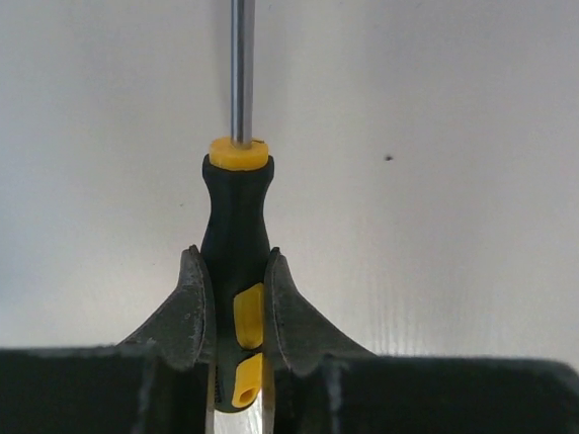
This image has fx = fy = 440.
What distance separates the screwdriver at pixel 237,209 from the camera? Use a full sentence. (Use "unknown" if it's out of view.)
Looking through the camera, the screwdriver at pixel 237,209 is about 12.0 centimetres away.

For this image, determine the depth of the surface at 421,81. Use a full sentence.
Judging by eye, the surface at 421,81 is 19.1 centimetres from the camera.

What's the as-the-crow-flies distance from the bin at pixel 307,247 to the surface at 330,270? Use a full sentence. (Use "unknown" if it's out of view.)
unknown

